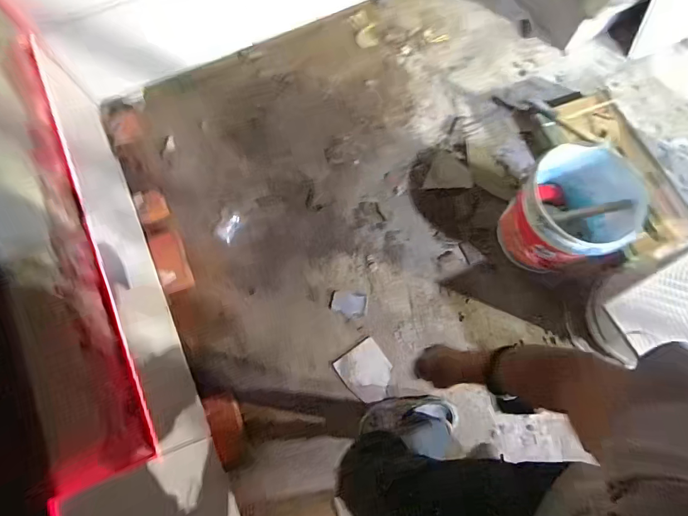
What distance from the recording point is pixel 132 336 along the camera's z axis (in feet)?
3.333

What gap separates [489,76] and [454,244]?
786 mm

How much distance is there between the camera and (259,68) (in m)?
1.644

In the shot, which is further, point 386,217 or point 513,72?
point 513,72

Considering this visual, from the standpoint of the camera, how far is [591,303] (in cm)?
122.1

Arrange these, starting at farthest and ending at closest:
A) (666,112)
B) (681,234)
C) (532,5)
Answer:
(532,5), (666,112), (681,234)

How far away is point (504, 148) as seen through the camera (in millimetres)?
1439

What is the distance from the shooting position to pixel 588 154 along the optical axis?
117.2 centimetres

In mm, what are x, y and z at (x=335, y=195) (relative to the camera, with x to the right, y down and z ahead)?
(-24, -231, 1440)

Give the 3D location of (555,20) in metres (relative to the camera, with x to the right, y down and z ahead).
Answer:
(0.971, -1.086, 1.677)

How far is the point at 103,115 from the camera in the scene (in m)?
1.644

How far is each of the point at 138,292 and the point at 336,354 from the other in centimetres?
60.2

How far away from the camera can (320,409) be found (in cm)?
125.2

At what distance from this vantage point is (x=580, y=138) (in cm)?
133.5

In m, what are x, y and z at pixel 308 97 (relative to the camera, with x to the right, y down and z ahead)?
(-0.135, -0.666, 1.630)

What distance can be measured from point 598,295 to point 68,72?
79.67 inches

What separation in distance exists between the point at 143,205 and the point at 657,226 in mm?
1813

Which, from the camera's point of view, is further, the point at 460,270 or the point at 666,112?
the point at 666,112

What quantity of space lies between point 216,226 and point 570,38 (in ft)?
5.450

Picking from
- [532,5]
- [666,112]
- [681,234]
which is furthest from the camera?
[532,5]

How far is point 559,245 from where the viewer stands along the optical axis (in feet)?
3.347

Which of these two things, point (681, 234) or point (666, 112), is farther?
point (666, 112)

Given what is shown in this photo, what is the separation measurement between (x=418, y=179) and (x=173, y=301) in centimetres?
96.8
